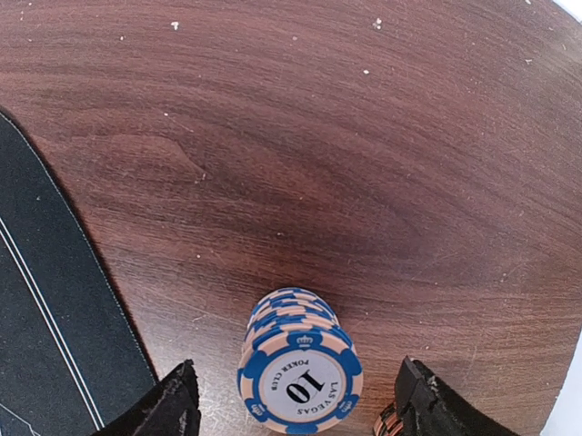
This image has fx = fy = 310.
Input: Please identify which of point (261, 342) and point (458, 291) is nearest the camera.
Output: point (261, 342)
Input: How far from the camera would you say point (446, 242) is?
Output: 146 mm
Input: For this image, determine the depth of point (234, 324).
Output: 136 mm
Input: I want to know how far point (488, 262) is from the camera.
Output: 148 mm
